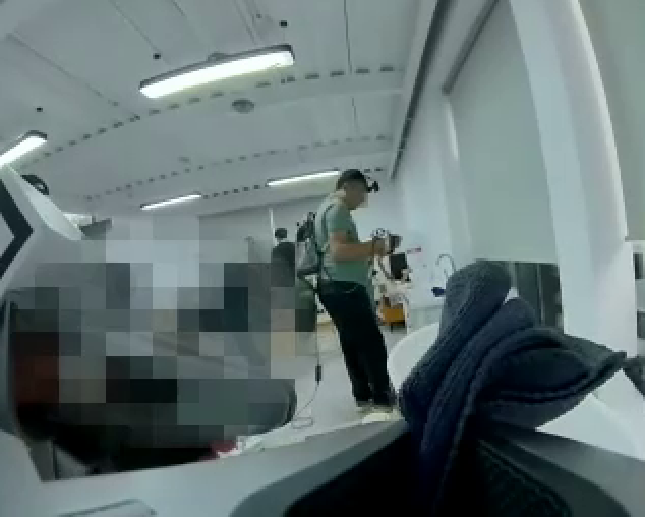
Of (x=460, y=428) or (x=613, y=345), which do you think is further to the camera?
(x=613, y=345)

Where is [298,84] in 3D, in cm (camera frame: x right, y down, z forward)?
(-32.4, -168.2, 294.6)

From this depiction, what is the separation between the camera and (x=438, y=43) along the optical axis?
2038mm

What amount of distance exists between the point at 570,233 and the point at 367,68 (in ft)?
8.546

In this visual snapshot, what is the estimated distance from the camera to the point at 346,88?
287.9cm

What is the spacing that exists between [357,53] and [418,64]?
551 mm

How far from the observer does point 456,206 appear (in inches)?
96.21

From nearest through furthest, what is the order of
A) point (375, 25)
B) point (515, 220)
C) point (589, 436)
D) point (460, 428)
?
point (460, 428) → point (589, 436) → point (515, 220) → point (375, 25)

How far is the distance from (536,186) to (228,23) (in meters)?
2.391

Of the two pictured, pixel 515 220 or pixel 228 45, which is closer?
pixel 515 220

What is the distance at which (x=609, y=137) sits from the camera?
2.309 feet

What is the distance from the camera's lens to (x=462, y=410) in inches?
2.97

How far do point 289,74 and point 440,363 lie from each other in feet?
10.665

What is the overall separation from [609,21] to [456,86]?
5.917ft

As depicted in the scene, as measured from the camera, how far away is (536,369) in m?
0.078

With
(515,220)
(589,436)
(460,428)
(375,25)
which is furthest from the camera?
(375,25)

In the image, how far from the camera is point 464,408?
0.246ft

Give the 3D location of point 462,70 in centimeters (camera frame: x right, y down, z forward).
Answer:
(99.2, -152.5, 205.3)

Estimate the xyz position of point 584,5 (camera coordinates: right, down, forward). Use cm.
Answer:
(85.6, -99.5, 67.1)

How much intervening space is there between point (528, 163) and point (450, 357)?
1.655 metres

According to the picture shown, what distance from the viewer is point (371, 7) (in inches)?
76.68

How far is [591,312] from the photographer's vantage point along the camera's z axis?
2.457ft

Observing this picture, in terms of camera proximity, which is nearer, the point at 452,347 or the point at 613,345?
the point at 452,347
